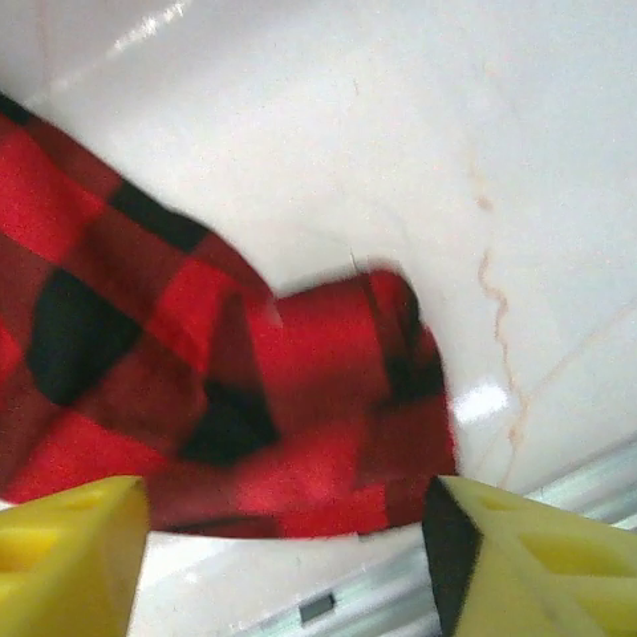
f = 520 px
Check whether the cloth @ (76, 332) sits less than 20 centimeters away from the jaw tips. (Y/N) Y.
